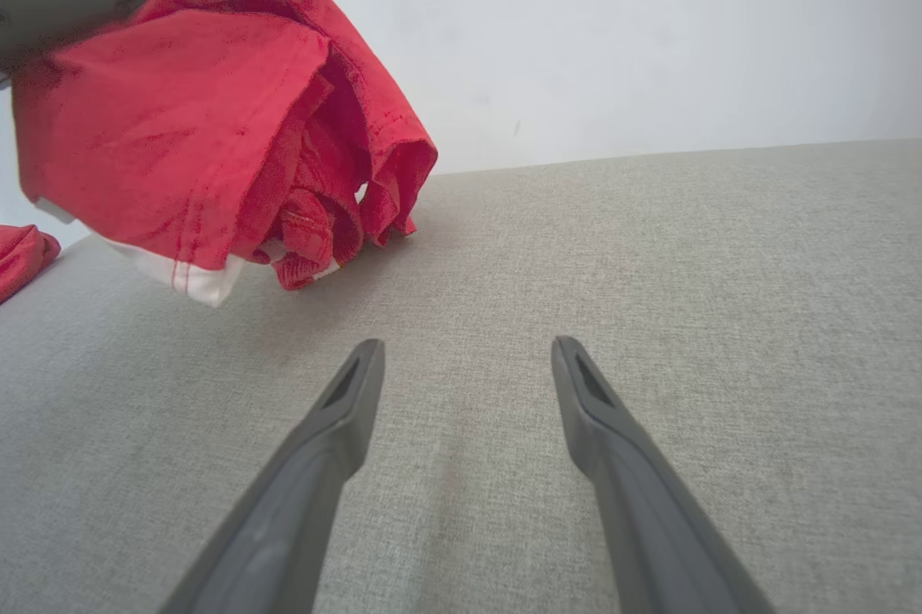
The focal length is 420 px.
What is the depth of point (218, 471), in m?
0.18
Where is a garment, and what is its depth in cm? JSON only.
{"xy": [190, 136], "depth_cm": 16.3}
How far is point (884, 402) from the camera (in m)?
0.15
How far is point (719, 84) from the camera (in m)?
0.45
